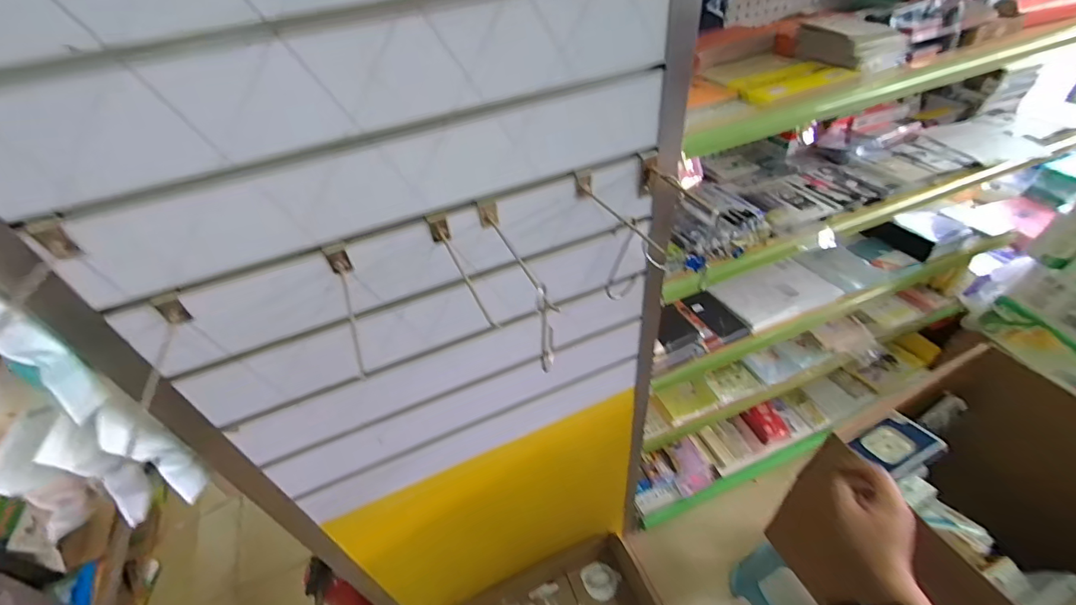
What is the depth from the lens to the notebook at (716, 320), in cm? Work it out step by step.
Edge pixels: (692, 294), (741, 337)
Real span across the line of sight ≈ 15.2 cm
Span in the image = √((741 - 692)² + (337 - 294)²) = 65 px
Focal length ≈ 460 px
Depth = focal length · real span / span in the image = 460 · 15.2 / 65 = 107.6 cm
